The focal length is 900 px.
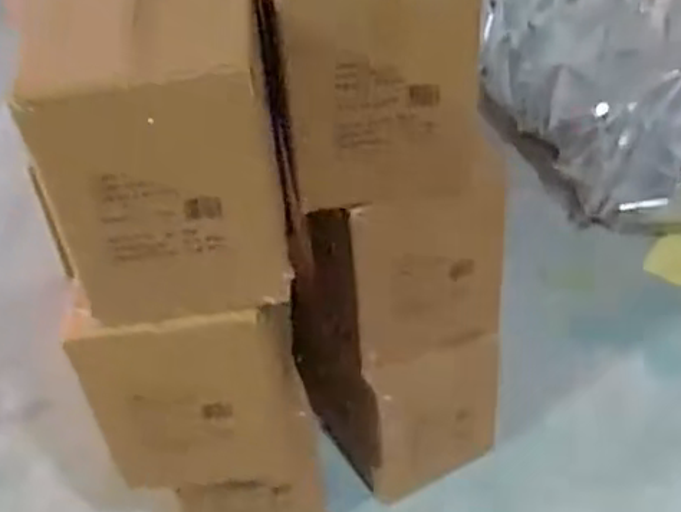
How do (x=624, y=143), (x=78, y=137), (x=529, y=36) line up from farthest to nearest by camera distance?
(x=529, y=36) > (x=624, y=143) > (x=78, y=137)

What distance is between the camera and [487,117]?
2138mm

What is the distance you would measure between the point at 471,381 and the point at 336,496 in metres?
0.28

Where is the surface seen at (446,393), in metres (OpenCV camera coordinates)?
(0.161, 0.209, 1.373)

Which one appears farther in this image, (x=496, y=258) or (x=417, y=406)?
(x=417, y=406)

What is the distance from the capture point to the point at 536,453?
1452 millimetres

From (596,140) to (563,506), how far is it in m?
0.79

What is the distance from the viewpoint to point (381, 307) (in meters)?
1.22

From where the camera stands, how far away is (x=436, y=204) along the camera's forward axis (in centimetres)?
113.3

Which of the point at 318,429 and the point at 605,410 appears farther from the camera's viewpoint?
the point at 605,410

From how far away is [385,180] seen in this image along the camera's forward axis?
3.530ft

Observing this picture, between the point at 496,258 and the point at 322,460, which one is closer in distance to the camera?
the point at 496,258

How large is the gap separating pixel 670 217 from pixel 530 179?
352 millimetres

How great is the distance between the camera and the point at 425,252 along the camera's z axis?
1.18 meters

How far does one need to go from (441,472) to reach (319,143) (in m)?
0.66

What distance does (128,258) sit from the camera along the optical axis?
3.133 feet

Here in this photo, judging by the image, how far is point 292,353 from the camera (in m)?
1.25

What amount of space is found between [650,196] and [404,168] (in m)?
0.89

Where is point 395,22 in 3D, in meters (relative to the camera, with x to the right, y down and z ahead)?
(0.060, -0.251, 0.961)

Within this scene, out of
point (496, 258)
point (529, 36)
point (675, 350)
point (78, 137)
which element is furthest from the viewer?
point (529, 36)

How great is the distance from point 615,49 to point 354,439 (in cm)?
107.3

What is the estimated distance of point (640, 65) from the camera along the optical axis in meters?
1.84

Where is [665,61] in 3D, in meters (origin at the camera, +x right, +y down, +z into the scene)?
(0.689, -0.412, 1.900)
